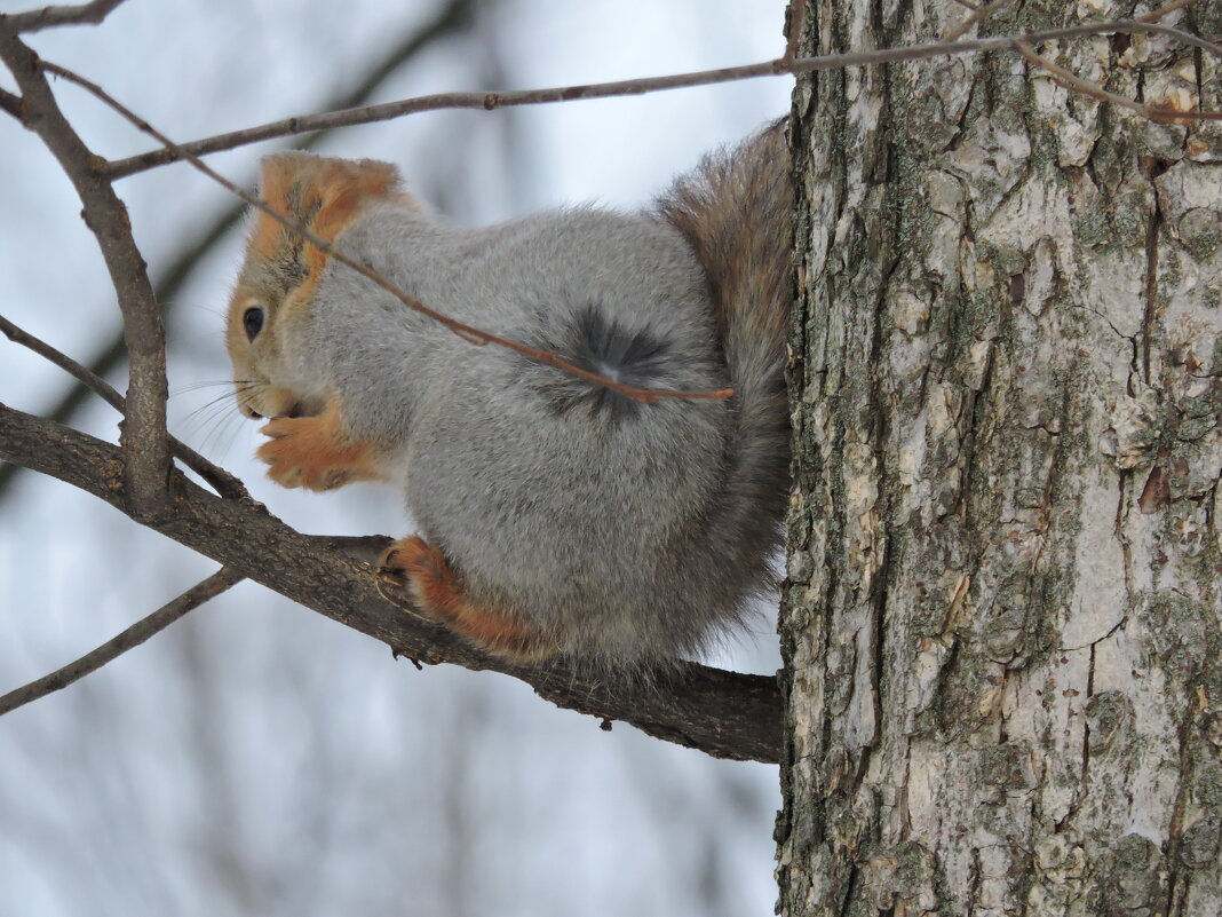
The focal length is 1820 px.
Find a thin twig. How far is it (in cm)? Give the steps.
Location: (374, 276)
Edge pixels: (47, 71), (721, 398)
Apparent size = sqrt((721 - 47)^2 + (398 - 71)^2) = 749 px
True size ≈ 20.5 cm
Distance = focal length * true size / apparent size = 1820 * 20.5 / 749 = 49.8 cm
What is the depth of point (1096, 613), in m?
0.517
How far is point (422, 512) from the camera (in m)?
0.686
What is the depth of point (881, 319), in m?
0.564
